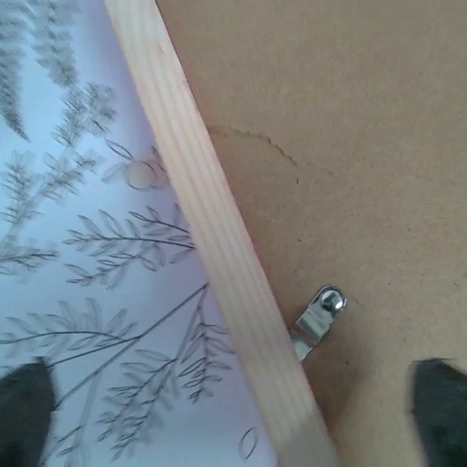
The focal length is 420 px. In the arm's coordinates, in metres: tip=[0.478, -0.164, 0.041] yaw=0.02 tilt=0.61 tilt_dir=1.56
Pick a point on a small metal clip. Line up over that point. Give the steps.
Small metal clip: pixel (328, 304)
Where the gripper would land: (229, 367)
Offset right in the picture ≈ 0.026 m
Offset up in the picture ≈ 0.017 m
Picture right, in the arm's axes = (cos(yaw), sin(yaw)) = (cos(0.02), sin(0.02)) = (1.000, 0.020)
Picture up, in the arm's axes = (-sin(yaw), cos(yaw)) = (-0.020, 1.000)
Move = offset right * picture right + offset up * picture up = 0.026 * (1.000, 0.020) + 0.017 * (-0.020, 1.000) = (0.026, 0.018) m
Goal = tip + move = (0.478, -0.164) + (0.026, 0.018) = (0.504, -0.146) m
Length of the move = sqrt(0.026^2 + 0.018^2) = 0.032 m
Lined up to begin with (within 0.02 m)? 0.032 >= 0.02, so no
